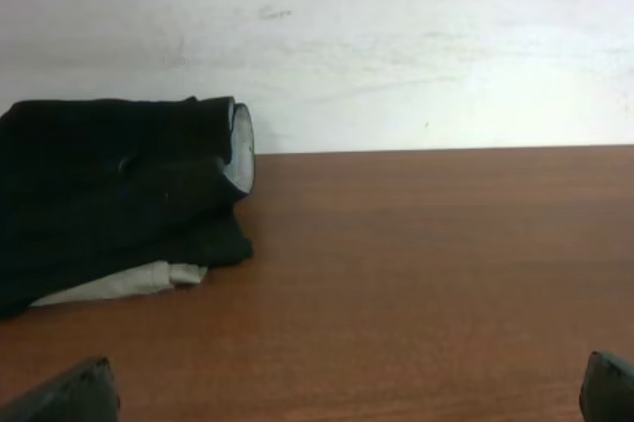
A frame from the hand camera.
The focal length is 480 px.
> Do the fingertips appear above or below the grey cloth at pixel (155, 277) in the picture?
Below.
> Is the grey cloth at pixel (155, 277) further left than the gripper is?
Yes.
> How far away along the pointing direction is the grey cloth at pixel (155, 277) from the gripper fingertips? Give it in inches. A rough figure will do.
Roughly 9 in.
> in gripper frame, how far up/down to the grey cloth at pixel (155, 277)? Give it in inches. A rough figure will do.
5 in down.
